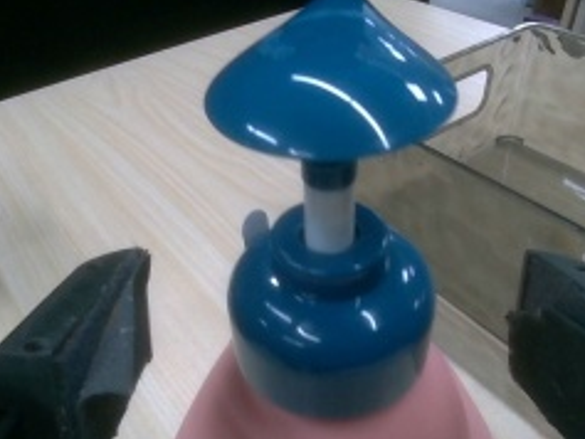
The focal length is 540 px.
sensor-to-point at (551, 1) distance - 218.8 cm
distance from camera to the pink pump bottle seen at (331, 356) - 8.4 cm
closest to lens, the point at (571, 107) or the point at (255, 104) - The point at (255, 104)
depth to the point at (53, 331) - 6.7 cm
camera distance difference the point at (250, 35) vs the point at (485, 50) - 22.9 cm
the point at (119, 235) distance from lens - 31.0 cm
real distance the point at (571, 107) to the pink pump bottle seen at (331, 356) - 30.7 cm
